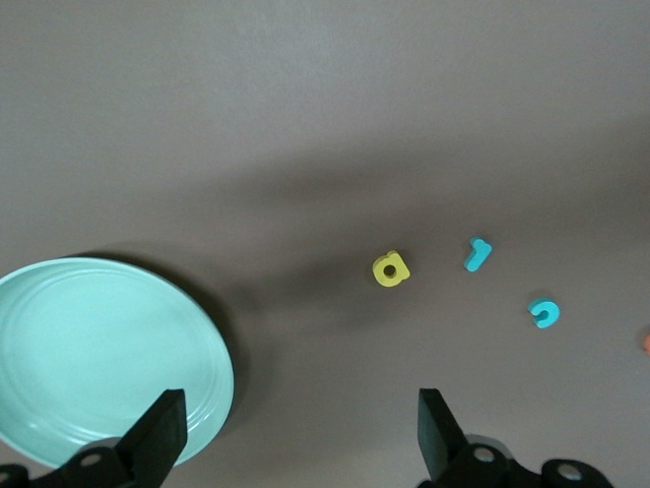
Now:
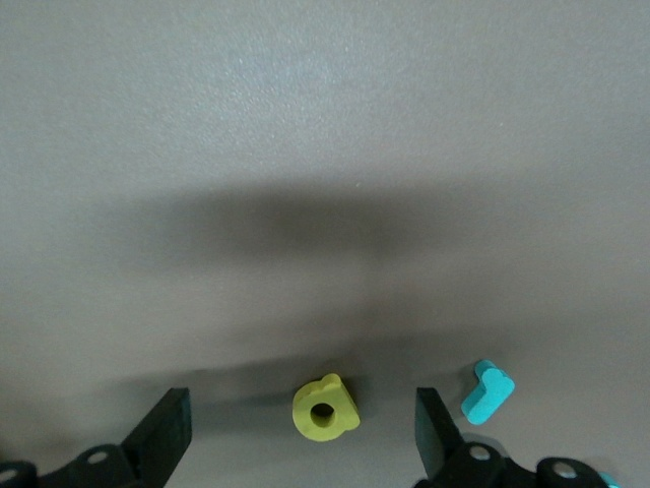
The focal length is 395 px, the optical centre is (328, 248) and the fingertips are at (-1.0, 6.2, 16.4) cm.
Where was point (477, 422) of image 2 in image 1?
[473, 270]
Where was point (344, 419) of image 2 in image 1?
[401, 273]
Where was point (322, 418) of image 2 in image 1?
[390, 273]
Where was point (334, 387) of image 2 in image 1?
[395, 255]
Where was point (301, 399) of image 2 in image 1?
[377, 264]
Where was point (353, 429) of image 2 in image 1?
[407, 278]
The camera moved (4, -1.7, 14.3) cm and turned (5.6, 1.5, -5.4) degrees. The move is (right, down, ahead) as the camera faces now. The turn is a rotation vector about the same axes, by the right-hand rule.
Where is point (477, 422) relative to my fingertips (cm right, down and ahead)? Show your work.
Same point in image 1: (473, 270)
Lens distortion: small
With the camera's turn undone = (473, 270) rotated by (-5.6, -1.5, 5.4) degrees = (458, 322)
Shift in y = 322 - 422 = -100 px
Pixels from centre = 322 - 248 = 74 px
Depth = (focal length * move down - pixels from centre * move ahead) / shift = (395 * (-1.7) - 74 * 14.3) / (-100) = (-671.5 - 1058.2) / (-100) = -1729.7 / (-100) = 17.3 cm
Right of the camera = (x - centre x) * depth / focal length = (477 - 328) * 17.3 / 395 = 6.5 cm
Down from the camera = (y - centre y) * depth / focal length = (422 - 248) * 17.3 / 395 = 7.6 cm
From the fingertips = (right, down, depth) - fingertips = (6.5, 7.6, 17.3) - (-1.0, 6.2, 16.4) = (7.5, 1.4, 0.9) cm
Between the fingers? no
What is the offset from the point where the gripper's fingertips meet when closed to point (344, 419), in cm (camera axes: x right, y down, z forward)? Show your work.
Same point in image 1: (401, 273)
Lens distortion: small
With the camera's turn undone = (401, 273) rotated by (-5.6, -1.5, 5.4) degrees = (387, 318)
Shift in y = 318 - 419 = -101 px
Pixels from centre = 318 - 248 = 70 px
Depth = (focal length * move down - pixels from centre * move ahead) / shift = (395 * (-1.7) - 70 * 14.3) / (-101) = (-671.5 - 1001) / (-101) = -1672.5 / (-101) = 16.6 cm
Right of the camera = (x - centre x) * depth / focal length = (344 - 328) * 16.6 / 395 = 0.7 cm
Down from the camera = (y - centre y) * depth / focal length = (419 - 248) * 16.6 / 395 = 7.2 cm
From the fingertips = (right, down, depth) - fingertips = (0.7, 7.2, 16.6) - (-1.0, 6.2, 16.4) = (1.7, 1.0, 0.2) cm
Between the fingers? yes
